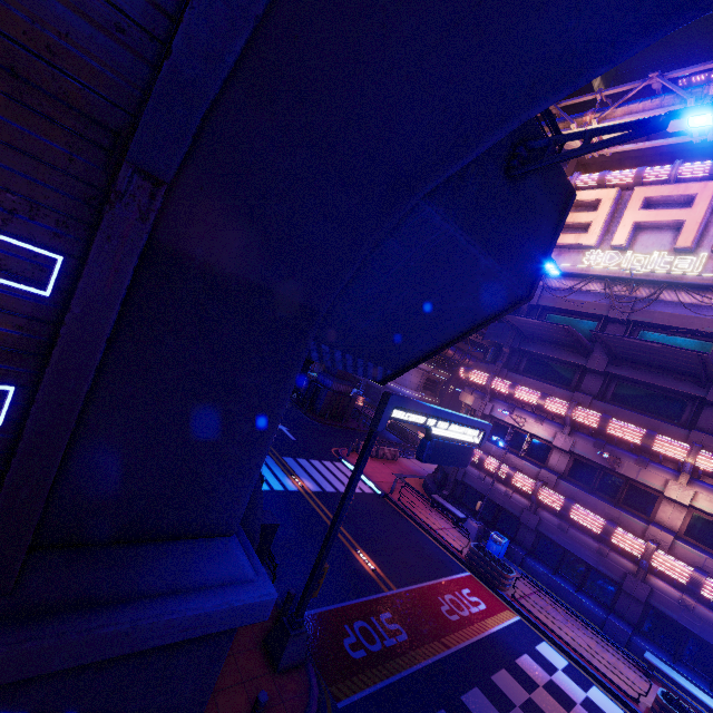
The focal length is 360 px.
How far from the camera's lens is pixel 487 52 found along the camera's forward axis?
3.19 m

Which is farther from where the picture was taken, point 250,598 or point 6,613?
point 250,598

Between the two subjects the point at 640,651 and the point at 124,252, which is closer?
the point at 124,252

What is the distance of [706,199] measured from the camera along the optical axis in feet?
54.5

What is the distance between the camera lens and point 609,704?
12336 mm

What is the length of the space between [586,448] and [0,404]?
73.5 ft

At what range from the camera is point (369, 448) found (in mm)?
8875

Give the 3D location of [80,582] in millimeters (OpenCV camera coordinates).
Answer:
(-3305, 2704, 4273)

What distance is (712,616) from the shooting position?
563 inches

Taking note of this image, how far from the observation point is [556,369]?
21703mm

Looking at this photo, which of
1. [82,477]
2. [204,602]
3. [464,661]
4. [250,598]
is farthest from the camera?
[464,661]

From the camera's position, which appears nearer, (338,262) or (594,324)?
(338,262)

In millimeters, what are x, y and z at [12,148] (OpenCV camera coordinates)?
(-2984, -1804, 3096)

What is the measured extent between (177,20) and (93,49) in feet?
2.88

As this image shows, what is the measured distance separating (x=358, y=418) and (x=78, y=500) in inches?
1405

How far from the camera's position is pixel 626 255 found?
19.0 meters

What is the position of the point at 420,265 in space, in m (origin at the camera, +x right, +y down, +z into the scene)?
(1.26, -1.79, 7.03)

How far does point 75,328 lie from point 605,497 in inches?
890

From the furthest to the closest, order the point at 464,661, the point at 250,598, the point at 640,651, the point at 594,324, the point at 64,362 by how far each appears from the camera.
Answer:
the point at 594,324, the point at 640,651, the point at 464,661, the point at 250,598, the point at 64,362

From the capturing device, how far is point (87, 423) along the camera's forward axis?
161 inches

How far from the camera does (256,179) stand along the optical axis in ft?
13.1

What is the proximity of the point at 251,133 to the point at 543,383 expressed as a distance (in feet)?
71.9

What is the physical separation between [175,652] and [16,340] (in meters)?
4.76
